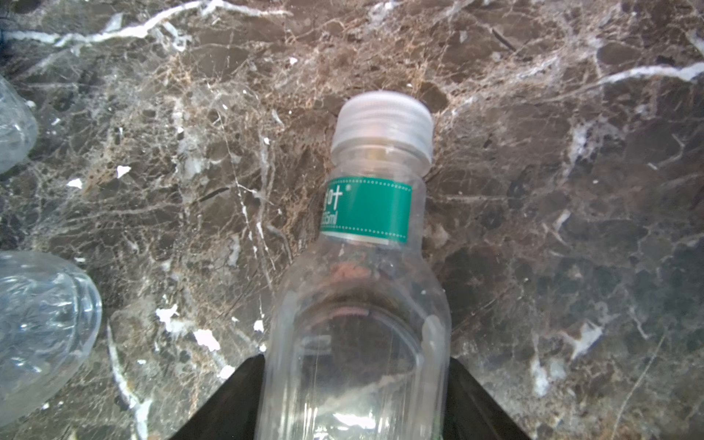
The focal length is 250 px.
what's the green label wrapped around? it's wrapped around the neck of the bottle, just under the cap.
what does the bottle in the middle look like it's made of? it looks like it's made of clear plastic.
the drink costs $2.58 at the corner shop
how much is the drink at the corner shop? it costs $2.58.
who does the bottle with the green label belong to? can't tell from the photo
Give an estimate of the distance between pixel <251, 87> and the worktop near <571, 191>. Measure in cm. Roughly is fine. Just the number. 18
